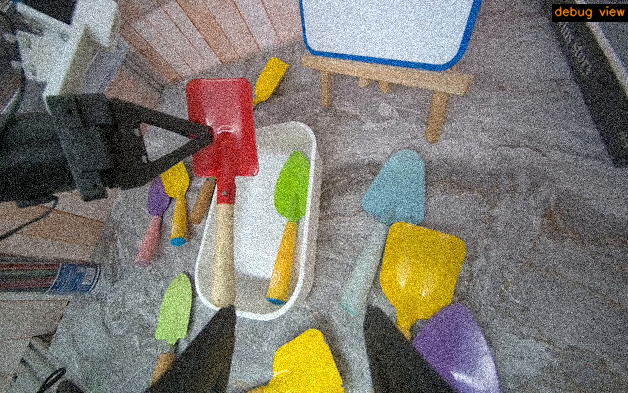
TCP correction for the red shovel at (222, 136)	Left: 8.2 centimeters and up: 3.7 centimeters.
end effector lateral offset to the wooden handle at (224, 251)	Left: 7.1 centimeters.
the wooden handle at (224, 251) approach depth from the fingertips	9.3 centimeters.
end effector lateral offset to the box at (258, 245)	Left: 7.0 centimeters.
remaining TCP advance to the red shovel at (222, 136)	16.1 centimeters.
